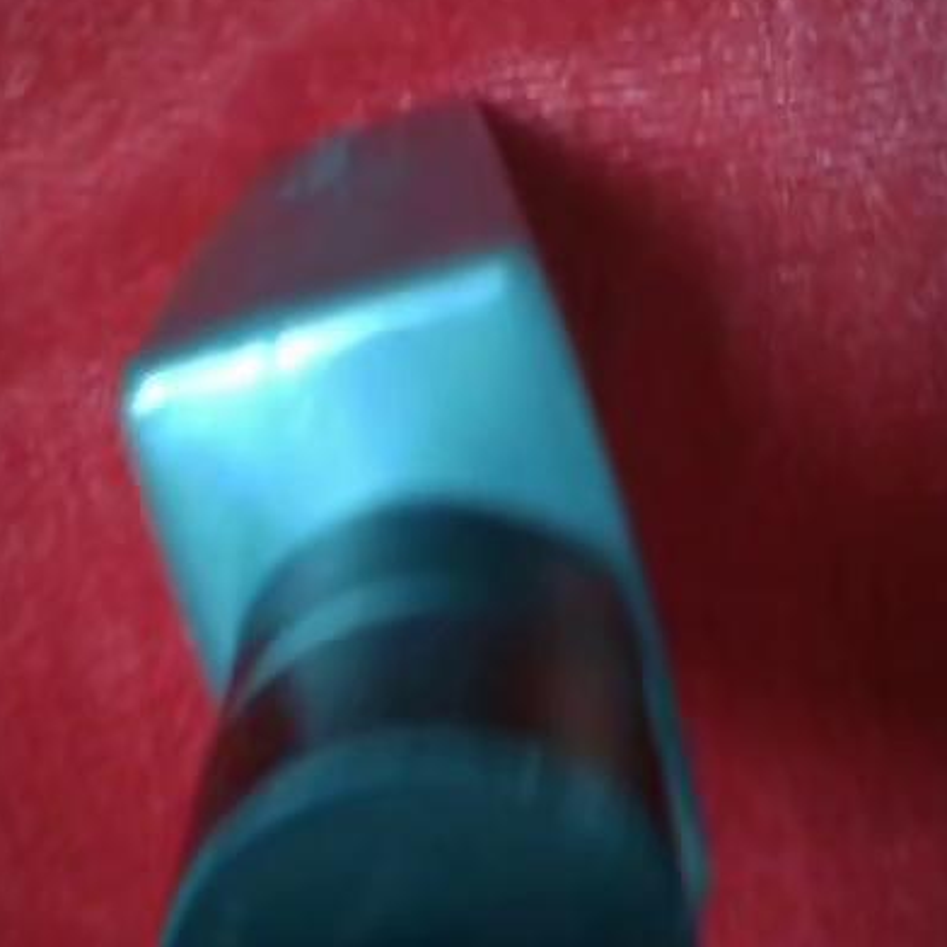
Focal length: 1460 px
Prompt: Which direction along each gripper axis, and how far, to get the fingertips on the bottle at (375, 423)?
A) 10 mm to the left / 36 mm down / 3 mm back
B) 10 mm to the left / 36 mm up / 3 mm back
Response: B) 10 mm to the left / 36 mm up / 3 mm back

